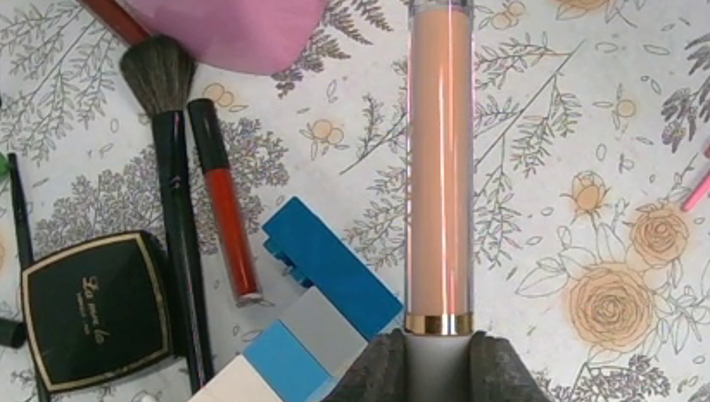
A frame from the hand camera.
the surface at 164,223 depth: 37.0 cm.
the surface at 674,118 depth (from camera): 34.8 cm.
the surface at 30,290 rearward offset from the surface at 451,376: 22.6 cm.
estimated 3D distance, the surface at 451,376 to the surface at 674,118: 26.3 cm.
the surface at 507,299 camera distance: 34.0 cm.
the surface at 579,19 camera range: 37.0 cm.
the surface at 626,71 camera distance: 35.8 cm.
